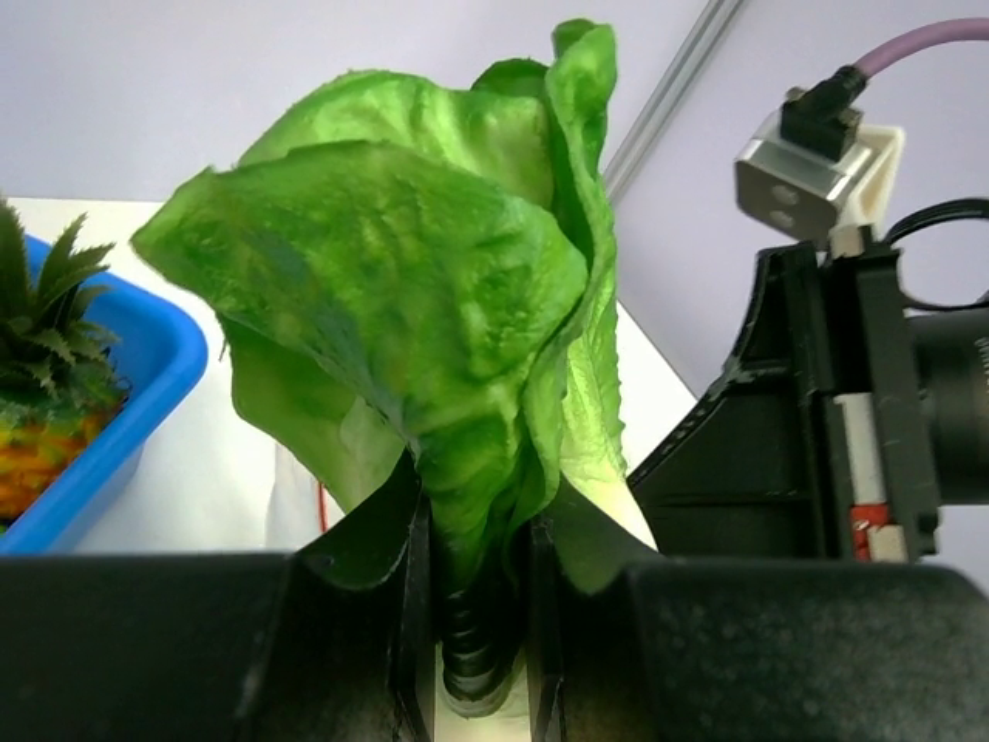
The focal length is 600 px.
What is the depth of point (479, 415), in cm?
8.5
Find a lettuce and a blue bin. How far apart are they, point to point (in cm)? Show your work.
Lettuce: pixel (399, 262), depth ≈ 8.1 cm
Blue bin: pixel (159, 354), depth ≈ 34.9 cm
Offset across the image ≈ 18.4 cm
Depth offset = 34.9 - 8.1 = 26.8 cm
Distance = sqrt(offset across the image^2 + depth offset^2) = sqrt(18.4^2 + 26.8^2) = 32.5 cm
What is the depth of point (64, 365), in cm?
30.3
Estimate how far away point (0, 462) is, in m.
0.301
